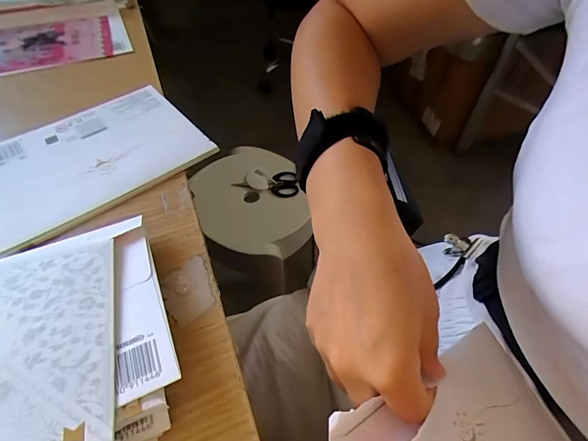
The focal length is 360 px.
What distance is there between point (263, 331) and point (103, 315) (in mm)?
201

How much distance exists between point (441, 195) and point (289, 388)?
94.3cm

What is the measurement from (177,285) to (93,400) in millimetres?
82

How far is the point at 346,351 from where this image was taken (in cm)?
18.3

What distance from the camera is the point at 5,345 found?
193 mm

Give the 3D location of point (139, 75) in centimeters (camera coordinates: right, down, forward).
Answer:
(-18.3, -17.2, 42.8)

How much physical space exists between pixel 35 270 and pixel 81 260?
0.03 m

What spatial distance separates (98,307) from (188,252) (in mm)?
68

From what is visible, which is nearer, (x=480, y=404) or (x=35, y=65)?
(x=480, y=404)

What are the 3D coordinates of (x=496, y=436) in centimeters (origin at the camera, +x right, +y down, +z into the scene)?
(12.4, 13.2, 22.1)

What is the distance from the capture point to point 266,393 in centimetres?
36.3

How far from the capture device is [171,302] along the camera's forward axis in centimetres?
23.4

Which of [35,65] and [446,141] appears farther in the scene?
[446,141]

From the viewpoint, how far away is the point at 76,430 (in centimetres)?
16.9

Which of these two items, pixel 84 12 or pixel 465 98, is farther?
pixel 465 98

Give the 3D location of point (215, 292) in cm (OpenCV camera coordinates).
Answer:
(-5.2, 4.8, 24.0)

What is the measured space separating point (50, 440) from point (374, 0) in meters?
0.30

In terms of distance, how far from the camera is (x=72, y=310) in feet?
0.68

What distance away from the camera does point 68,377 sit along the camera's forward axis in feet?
0.60

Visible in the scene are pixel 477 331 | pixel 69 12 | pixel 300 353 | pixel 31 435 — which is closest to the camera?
pixel 31 435

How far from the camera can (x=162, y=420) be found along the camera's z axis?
0.19 meters

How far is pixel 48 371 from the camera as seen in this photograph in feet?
0.60

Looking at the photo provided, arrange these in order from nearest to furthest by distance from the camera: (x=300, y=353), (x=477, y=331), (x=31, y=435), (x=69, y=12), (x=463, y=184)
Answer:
(x=31, y=435) < (x=477, y=331) < (x=300, y=353) < (x=69, y=12) < (x=463, y=184)
